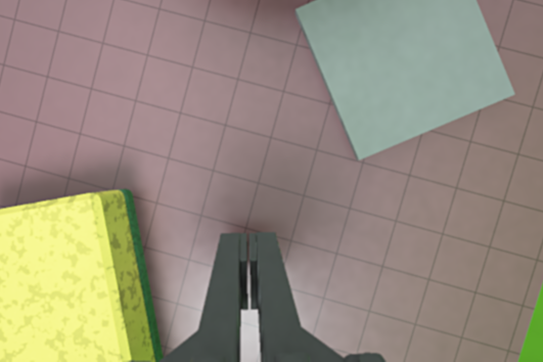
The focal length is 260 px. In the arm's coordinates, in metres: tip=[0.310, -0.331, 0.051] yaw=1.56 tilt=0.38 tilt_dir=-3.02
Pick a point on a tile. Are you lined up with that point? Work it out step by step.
Tile: pixel (402, 62)
Spot straight below the gripper: (249, 249)
Offset right in the picture ≈ 0.061 m
Offset up in the picture ≈ 0.075 m
Picture right, in the arm's axes = (cos(yaw), sin(yaw)) = (cos(1.56), sin(1.56)) = (0.011, 1.000)
Picture up, in the arm's axes = (-sin(yaw), cos(yaw)) = (-1.000, 0.011)
Move = offset right × picture right + offset up × picture up = 0.061 × (0.011, 1.000) + 0.075 × (-1.000, 0.011) = (-0.074, 0.062) m
Target = tip + move = (0.310, -0.331) + (-0.074, 0.062) = (0.236, -0.269) m
Distance to move = √((-0.074)² + 0.062²) = 0.097 m
Lined up (within 0.02 m)? 0.097 ≥ 0.02, so no
